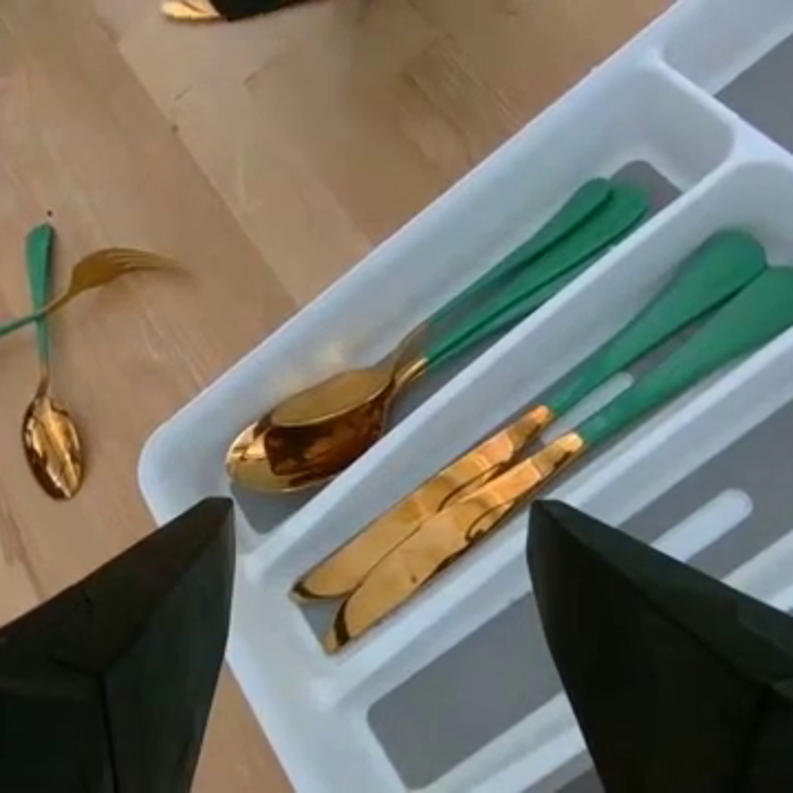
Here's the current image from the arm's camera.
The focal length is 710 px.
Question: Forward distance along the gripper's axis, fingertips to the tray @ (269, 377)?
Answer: around 19 cm

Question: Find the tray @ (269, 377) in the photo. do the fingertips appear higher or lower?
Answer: lower

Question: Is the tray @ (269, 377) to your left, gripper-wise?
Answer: yep

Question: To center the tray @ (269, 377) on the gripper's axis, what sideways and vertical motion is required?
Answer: left by 3 cm, down by 4 cm

